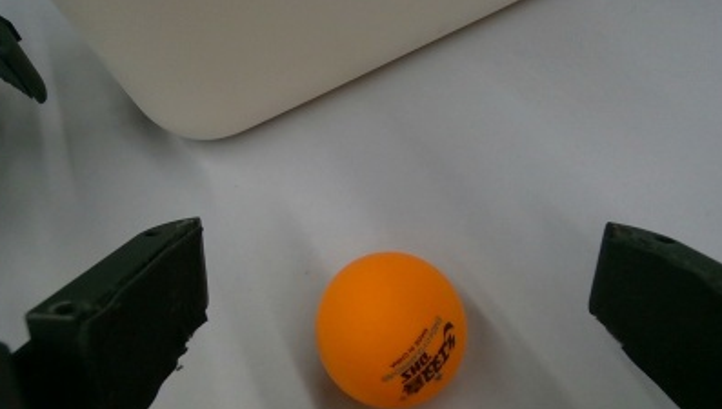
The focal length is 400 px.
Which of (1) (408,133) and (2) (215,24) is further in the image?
(1) (408,133)

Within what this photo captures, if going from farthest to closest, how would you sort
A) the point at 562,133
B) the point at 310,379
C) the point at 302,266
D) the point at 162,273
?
1. the point at 562,133
2. the point at 302,266
3. the point at 310,379
4. the point at 162,273

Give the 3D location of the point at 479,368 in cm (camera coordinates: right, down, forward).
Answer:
(3.5, 4.9, 11.9)

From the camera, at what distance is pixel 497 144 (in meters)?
0.163

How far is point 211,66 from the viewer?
0.140 meters

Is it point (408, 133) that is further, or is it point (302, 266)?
point (408, 133)

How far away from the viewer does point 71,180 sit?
0.175 meters

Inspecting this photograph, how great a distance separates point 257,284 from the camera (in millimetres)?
140

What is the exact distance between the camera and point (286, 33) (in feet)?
0.475

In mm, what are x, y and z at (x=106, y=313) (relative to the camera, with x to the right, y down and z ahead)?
(-32, 14, 49)

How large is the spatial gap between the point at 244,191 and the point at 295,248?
36 millimetres

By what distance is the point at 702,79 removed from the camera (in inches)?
6.77

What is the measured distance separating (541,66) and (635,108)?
0.044 metres

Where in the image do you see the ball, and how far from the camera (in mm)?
[391, 329], 90 mm

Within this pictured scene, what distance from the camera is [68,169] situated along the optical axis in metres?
0.179

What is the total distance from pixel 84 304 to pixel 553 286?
0.417 feet

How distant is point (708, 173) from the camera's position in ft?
0.477
